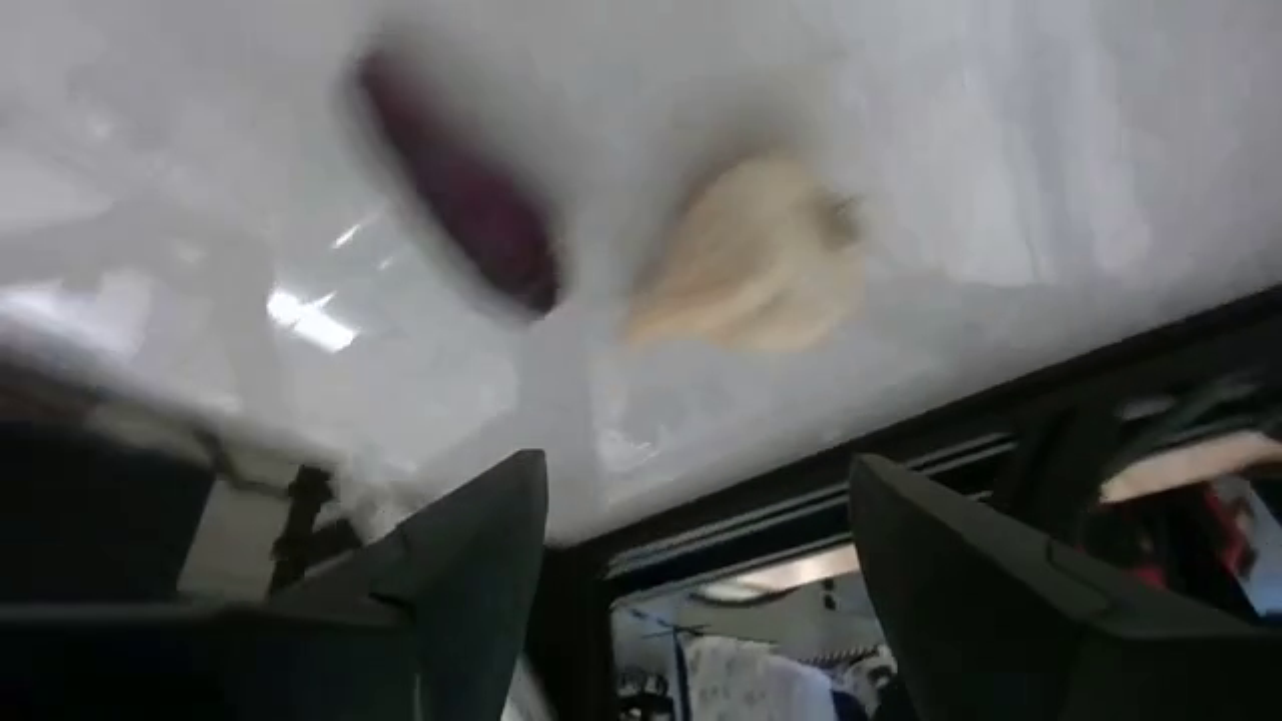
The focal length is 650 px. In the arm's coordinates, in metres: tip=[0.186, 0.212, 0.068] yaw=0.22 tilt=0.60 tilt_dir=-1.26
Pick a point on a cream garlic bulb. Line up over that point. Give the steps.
Cream garlic bulb: at (752, 257)
Going straight down, the gripper lands at: (678, 255)
Offset right in the picture ≈ 0.013 m
Offset up in the picture ≈ 0.009 m
Picture right, in the arm's axes = (cos(yaw), sin(yaw)) = (cos(0.22), sin(0.22)) = (0.976, 0.218)
Picture up, in the arm's axes = (-sin(yaw), cos(yaw)) = (-0.218, 0.976)
Move = offset right × picture right + offset up × picture up = 0.013 × (0.976, 0.218) + 0.009 × (-0.218, 0.976) = (0.011, 0.012) m
Goal = tip + move = (0.186, 0.212) + (0.011, 0.012) = (0.197, 0.224) m
Distance to move = √(0.011² + 0.012²) = 0.016 m
Already lined up (within 0.02 m)? 0.016 < 0.02, so yes
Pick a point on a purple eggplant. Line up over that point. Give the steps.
Purple eggplant: at (465, 191)
Going straight down, the gripper lands at: (678, 255)
Offset right in the picture ≈ -0.043 m
Offset up in the picture ≈ 0.014 m
Picture right, in the arm's axes = (cos(yaw), sin(yaw)) = (cos(0.22), sin(0.22)) = (0.976, 0.218)
Picture up, in the arm's axes = (-sin(yaw), cos(yaw)) = (-0.218, 0.976)
Move = offset right × picture right + offset up × picture up = -0.043 × (0.976, 0.218) + 0.014 × (-0.218, 0.976) = (-0.045, 0.004) m
Goal = tip + move = (0.186, 0.212) + (-0.045, 0.004) = (0.141, 0.216) m
Distance to move = √((-0.045)² + 0.004²) = 0.045 m
Already lined up (within 0.02 m)? 0.045 ≥ 0.02, so no
